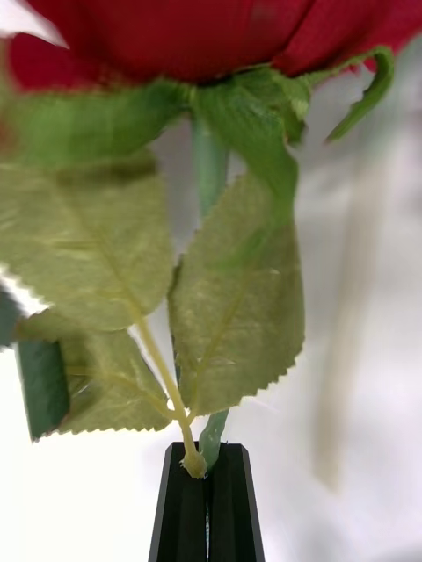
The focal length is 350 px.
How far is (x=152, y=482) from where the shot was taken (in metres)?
0.141

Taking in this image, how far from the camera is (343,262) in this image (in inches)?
4.77

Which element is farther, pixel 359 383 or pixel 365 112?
pixel 359 383

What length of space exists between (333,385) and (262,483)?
0.053 meters

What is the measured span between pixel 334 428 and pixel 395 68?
0.130m

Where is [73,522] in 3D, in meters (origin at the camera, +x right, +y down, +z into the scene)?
(-0.057, 0.103, 0.144)

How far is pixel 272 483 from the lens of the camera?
0.145 meters

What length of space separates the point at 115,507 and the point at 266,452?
0.068 metres

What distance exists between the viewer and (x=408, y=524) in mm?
156

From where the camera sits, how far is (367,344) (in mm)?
130

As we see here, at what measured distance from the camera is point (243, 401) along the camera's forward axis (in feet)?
0.438

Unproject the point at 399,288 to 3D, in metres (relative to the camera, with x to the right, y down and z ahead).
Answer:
(0.070, 0.003, 0.125)

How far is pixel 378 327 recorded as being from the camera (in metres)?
0.129

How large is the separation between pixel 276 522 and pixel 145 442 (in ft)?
0.234

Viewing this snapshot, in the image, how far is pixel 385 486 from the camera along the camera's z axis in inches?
5.88

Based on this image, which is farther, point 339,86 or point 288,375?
point 288,375

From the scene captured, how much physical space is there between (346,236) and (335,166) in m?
0.024

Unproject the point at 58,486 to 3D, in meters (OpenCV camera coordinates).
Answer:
(-0.061, 0.084, 0.139)

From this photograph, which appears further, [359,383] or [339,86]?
[359,383]

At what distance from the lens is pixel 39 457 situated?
0.442ft

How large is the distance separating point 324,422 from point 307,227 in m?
0.080
